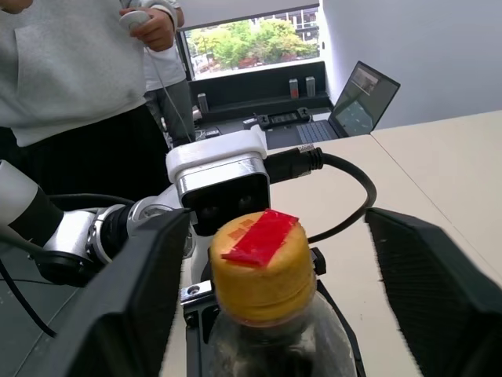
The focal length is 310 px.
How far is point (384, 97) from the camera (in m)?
0.781
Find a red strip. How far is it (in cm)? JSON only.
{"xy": [263, 239], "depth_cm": 8.4}
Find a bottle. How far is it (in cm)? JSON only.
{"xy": [276, 329], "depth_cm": 8.6}
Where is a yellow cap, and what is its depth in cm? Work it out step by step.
Pixel: (267, 294)
Opposite edges: (213, 276), (310, 258)
Size in pixels = √((310 - 213)² + (276 - 258)²) = 99 px
True size ≈ 2.7 cm
Distance = focal length · true size / size in pixels = 310 · 2.7 / 99 = 8.5 cm
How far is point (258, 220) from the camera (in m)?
0.091
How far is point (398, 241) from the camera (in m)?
0.082
